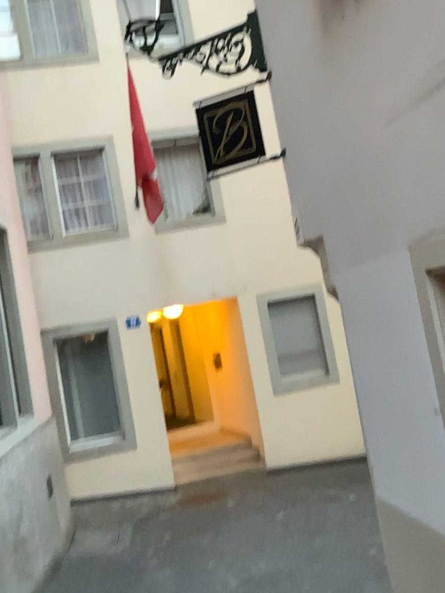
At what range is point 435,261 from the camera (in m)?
3.27

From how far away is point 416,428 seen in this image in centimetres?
391

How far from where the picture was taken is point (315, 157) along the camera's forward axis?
4798mm

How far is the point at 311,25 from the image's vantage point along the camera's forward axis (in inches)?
169

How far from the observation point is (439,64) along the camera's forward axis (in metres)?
2.98

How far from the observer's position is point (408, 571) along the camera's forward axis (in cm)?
433

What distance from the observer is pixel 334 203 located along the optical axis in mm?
4556

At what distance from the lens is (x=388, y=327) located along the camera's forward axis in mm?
3961

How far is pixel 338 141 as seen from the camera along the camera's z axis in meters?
4.29
